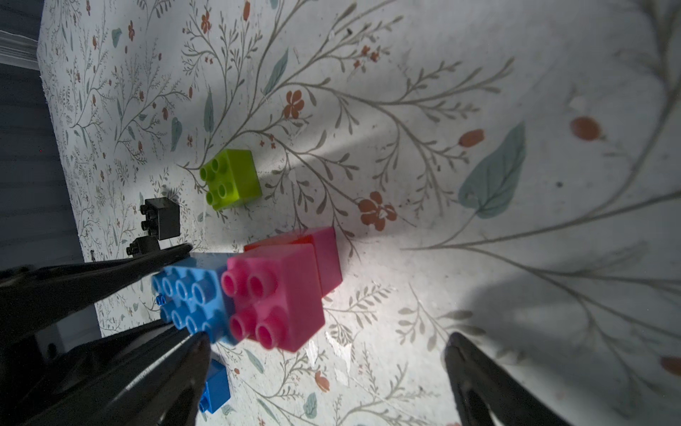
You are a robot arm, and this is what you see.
To open up the sideways distance to the lime green brick at column 228, row 173, should the arm shift left or right as seen by the wrist camera? right
Would a stick that only spans the distance from the camera to the lime green brick at column 228, row 173 be long enough to touch the pink brick at column 270, row 278 from the camera? yes
